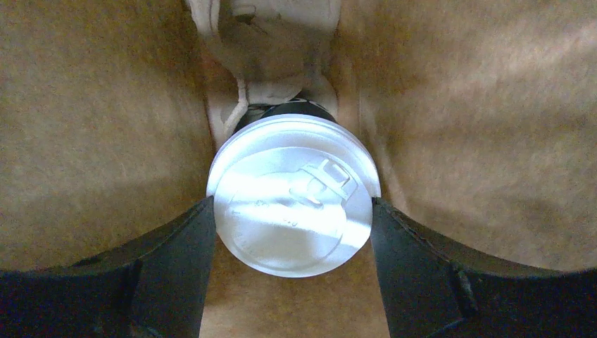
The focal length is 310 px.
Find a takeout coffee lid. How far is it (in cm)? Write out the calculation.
Position in the image: (292, 196)
Edge pixels: (275, 114), (314, 275)
Apparent span = sqrt((314 - 275)**2 + (275 - 114)**2) = 166 px
Real span ~ 8.3 cm
Distance = focal length * real span / apparent span = 310 * 8.3 / 166 = 15.5 cm
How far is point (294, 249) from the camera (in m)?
0.15
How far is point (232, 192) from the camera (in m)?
0.14
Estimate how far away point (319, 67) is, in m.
0.24
